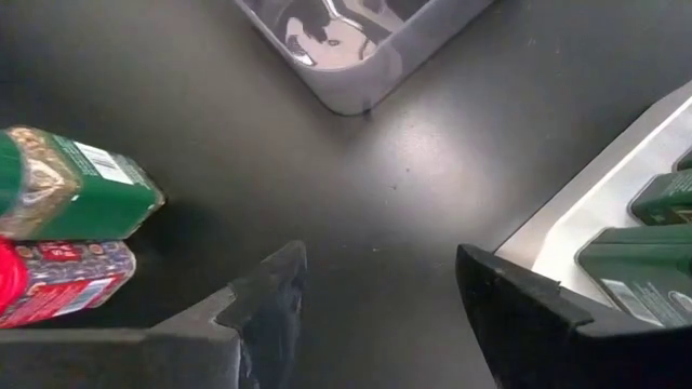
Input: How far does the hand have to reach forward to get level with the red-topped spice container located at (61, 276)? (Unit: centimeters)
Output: Approx. 5.8 cm
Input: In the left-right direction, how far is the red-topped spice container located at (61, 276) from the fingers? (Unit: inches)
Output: Left: 6.3 in
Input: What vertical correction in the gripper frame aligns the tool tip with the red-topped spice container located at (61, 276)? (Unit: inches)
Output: Down: 1.8 in
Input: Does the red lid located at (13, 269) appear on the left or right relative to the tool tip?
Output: Left
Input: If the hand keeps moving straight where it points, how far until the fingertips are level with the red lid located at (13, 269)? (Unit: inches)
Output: Approx. 1.7 in
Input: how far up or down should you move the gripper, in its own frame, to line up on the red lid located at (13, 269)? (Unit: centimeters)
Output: Down: 3.2 cm
